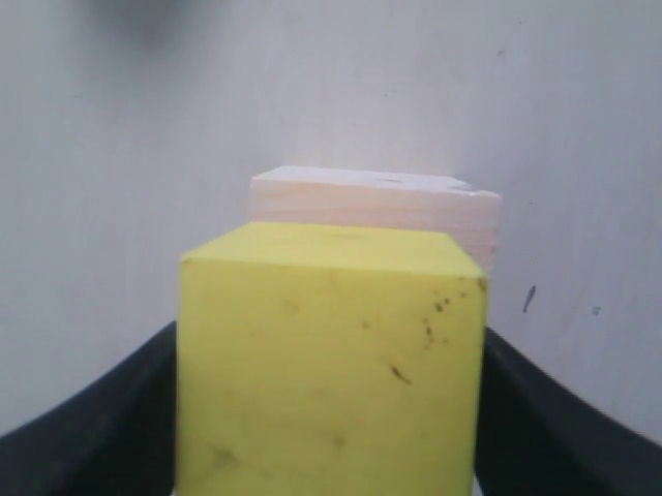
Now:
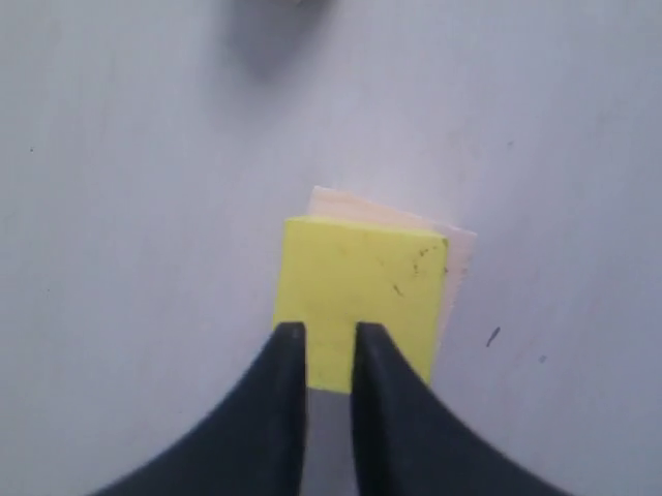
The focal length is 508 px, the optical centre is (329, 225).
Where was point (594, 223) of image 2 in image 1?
[632, 128]
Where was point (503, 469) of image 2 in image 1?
on the gripper
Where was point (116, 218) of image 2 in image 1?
[16, 265]
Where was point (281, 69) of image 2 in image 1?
[175, 15]
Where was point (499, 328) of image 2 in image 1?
[534, 286]
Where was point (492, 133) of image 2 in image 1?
[479, 38]
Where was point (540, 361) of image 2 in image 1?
[592, 314]
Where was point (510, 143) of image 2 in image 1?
[504, 46]
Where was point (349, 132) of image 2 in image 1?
[288, 82]
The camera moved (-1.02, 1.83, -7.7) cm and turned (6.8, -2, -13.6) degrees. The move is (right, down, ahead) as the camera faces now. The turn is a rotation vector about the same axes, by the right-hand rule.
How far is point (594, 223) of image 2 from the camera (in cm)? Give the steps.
In image 1: (632, 128)
Lens distortion: small
Without the rotation = (632, 128) rotated by (-6.8, 2, 13.6) degrees = (662, 264)
Shift in x = 662 - 594 = 68 px
Pixels from centre = 662 - 329 = 333 px
Depth = (focal length × move right - pixels from centre × move ahead) / shift = (508 × (-1.02) - 333 × (-7.7)) / 68 = (-518.16 - (-2564.1)) / 68 = 2045.94 / 68 = 30.1 cm
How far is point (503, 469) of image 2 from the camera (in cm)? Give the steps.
In image 1: it moves with the camera, so can't triangulate
Depth by eye ≈ 6.4 cm
